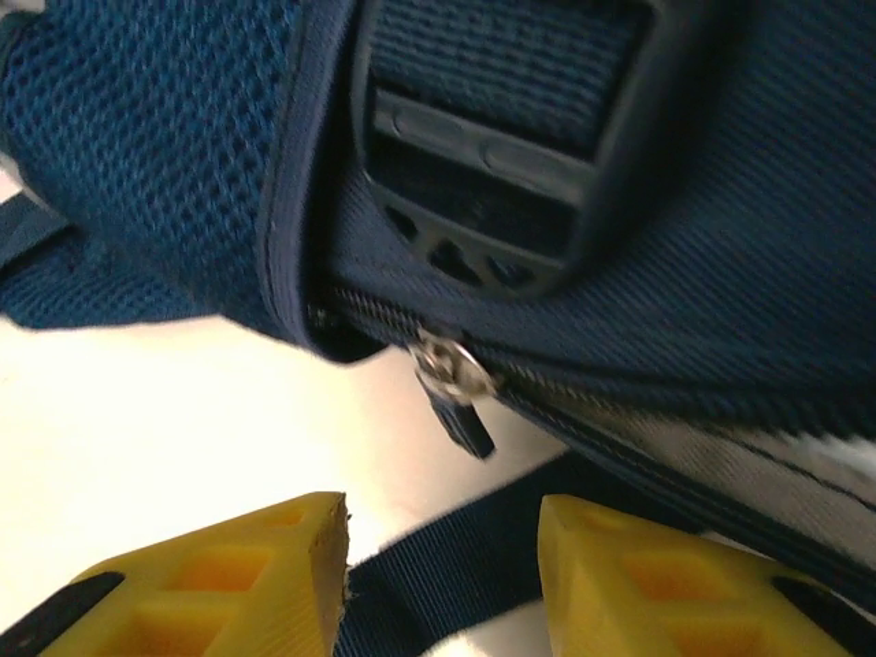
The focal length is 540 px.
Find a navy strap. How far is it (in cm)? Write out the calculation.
Pixel: (452, 568)
Edge pixels: (478, 498), (525, 603)
Size in the image = √((525 − 478)² + (603 − 498)²) = 115 px
Real size ≈ 2.3 cm
Distance from the camera = focal length × real size / size in the image = 540 × 2.3 / 115 = 10.8 cm
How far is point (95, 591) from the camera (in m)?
0.061
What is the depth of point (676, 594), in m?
0.070
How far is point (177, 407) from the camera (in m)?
0.160
